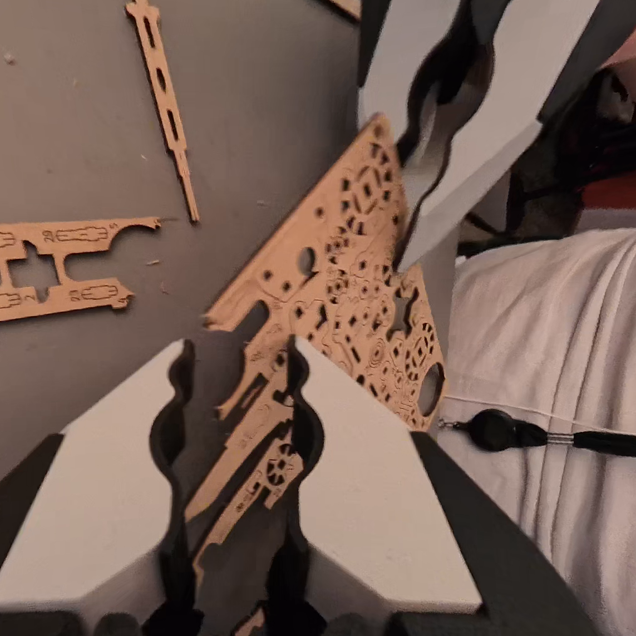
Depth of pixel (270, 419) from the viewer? roughly 161 millimeters
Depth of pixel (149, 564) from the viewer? roughly 61 millimeters
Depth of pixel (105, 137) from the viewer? roughly 156 millimeters
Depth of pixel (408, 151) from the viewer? roughly 196 millimeters
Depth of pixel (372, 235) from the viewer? roughly 180 millimeters
